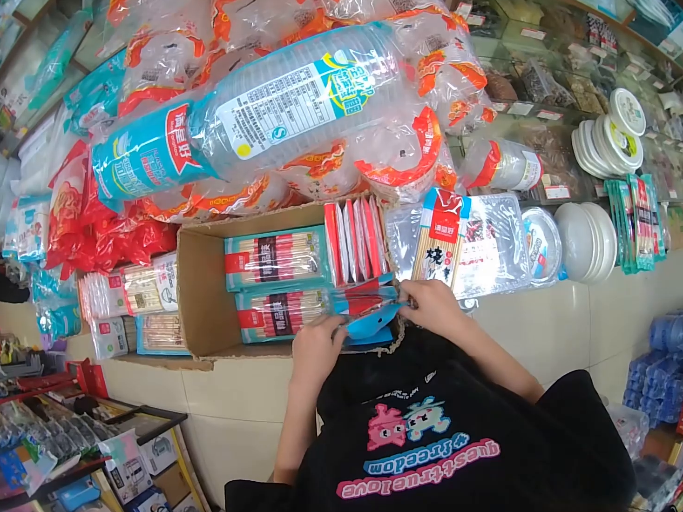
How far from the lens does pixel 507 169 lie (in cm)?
52.6

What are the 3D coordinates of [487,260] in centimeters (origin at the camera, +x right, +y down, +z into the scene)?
(27.6, 0.9, 49.2)

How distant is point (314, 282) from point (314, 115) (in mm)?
454

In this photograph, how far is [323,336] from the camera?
1.266ft

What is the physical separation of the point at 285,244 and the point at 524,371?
523mm

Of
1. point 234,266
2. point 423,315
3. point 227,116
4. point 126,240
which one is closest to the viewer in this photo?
point 227,116

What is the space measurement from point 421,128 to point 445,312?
0.795ft

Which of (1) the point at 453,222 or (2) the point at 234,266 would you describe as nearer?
(1) the point at 453,222

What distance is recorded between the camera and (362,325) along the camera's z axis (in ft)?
1.289

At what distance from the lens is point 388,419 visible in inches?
11.95

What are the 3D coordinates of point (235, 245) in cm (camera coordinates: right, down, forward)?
(-24.9, -2.5, 63.7)

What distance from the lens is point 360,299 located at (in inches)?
16.84

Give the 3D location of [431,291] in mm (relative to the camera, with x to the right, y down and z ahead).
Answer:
(122, 49, 374)

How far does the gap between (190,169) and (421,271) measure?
394mm

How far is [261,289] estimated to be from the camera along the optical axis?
2.211ft

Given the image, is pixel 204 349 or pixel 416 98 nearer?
pixel 416 98

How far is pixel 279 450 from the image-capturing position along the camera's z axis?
34.3cm

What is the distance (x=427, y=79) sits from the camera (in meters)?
0.368

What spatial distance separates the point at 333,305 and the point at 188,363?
15.44 inches

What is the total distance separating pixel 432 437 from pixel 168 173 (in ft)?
1.367

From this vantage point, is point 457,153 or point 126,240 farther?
point 457,153

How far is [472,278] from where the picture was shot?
0.491 m

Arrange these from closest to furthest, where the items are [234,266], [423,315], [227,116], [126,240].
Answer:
[227,116], [423,315], [126,240], [234,266]
